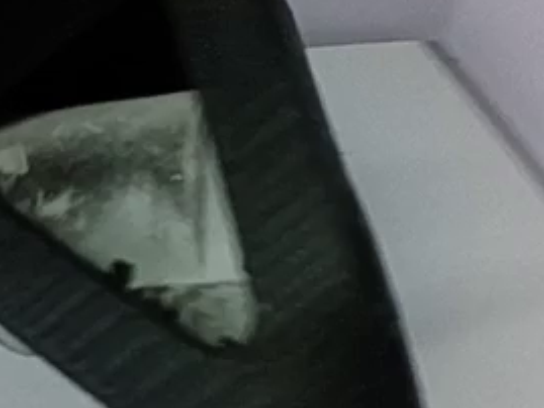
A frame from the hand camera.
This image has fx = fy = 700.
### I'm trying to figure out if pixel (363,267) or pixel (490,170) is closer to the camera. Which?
pixel (363,267)

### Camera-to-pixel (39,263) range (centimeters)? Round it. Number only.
6

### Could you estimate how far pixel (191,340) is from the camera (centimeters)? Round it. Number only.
6

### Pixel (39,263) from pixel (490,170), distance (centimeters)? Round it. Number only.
64

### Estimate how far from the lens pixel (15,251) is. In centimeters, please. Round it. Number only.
6

